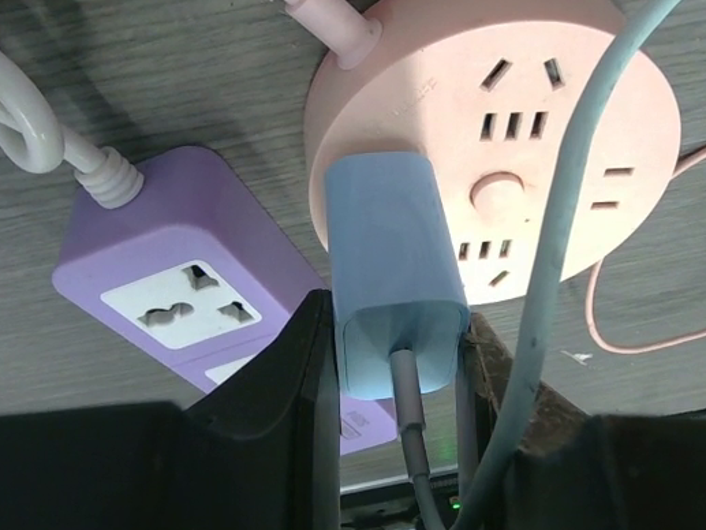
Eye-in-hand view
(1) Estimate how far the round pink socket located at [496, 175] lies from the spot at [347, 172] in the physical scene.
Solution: 1.6 in
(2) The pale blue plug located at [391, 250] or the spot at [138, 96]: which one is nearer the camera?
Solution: the pale blue plug located at [391, 250]
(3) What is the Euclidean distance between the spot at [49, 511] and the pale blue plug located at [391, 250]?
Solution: 3.4 in
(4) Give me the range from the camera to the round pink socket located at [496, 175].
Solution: 5.9 in
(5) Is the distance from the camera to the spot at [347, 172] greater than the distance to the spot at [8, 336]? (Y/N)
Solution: N
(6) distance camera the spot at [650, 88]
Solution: 5.2 in
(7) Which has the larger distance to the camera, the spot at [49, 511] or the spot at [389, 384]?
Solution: the spot at [389, 384]
